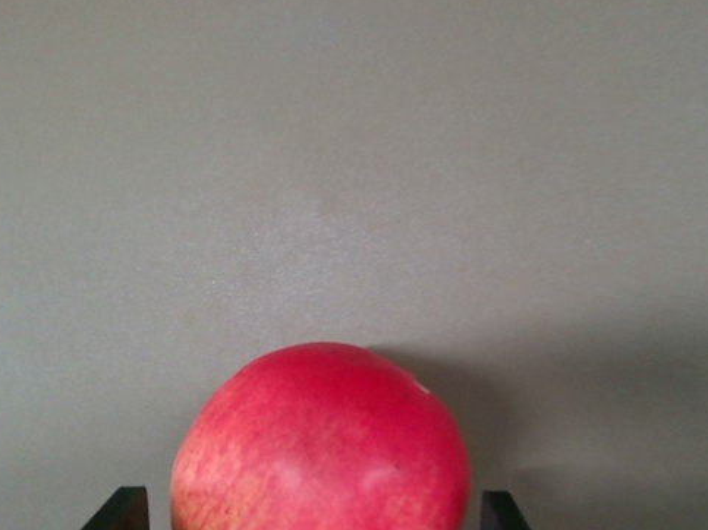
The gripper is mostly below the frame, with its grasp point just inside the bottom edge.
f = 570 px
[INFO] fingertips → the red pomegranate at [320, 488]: 1.8 inches
